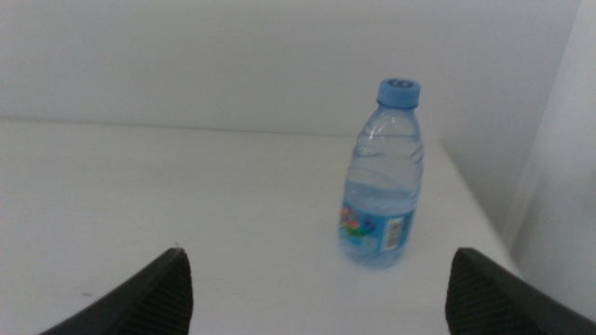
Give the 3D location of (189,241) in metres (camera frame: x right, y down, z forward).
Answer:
(-0.097, 0.068, 0.400)

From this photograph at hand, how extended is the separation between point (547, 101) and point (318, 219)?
1.351ft

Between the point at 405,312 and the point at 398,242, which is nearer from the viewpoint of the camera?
the point at 405,312

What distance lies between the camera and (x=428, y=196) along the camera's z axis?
0.499 metres

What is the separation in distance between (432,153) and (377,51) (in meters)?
0.167

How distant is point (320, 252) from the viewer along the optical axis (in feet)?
1.304

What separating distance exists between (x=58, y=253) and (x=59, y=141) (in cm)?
26.0

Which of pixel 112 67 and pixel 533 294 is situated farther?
pixel 112 67

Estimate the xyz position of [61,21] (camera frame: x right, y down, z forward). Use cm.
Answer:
(-31.2, -20.0, 57.2)

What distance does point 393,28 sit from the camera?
570mm

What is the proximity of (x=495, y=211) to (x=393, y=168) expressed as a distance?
461mm

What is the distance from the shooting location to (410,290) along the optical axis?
0.359 metres

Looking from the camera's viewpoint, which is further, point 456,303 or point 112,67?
point 112,67

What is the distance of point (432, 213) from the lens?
46.7 centimetres

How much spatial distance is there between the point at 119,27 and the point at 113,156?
0.179m

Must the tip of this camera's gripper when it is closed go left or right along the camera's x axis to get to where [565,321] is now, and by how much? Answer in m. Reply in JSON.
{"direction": "right", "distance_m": 0.044}

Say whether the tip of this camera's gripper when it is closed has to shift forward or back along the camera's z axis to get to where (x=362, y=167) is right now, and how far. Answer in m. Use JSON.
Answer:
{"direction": "forward", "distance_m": 0.224}

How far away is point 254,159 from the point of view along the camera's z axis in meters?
0.564

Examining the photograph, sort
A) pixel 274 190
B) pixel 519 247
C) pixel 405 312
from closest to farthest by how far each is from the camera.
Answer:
1. pixel 405 312
2. pixel 274 190
3. pixel 519 247

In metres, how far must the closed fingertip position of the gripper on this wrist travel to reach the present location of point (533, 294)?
0.053

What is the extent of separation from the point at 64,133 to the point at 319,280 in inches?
17.79

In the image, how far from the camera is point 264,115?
2.081 ft

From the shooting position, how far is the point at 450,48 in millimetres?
582

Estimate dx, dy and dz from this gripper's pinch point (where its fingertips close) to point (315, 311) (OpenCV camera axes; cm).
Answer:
(1.1, 8.0, 21.3)

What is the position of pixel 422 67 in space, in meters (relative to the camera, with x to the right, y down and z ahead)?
(0.184, -0.144, 0.596)

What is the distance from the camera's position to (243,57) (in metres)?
0.592

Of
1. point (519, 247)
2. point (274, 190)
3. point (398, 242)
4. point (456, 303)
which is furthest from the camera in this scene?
point (519, 247)
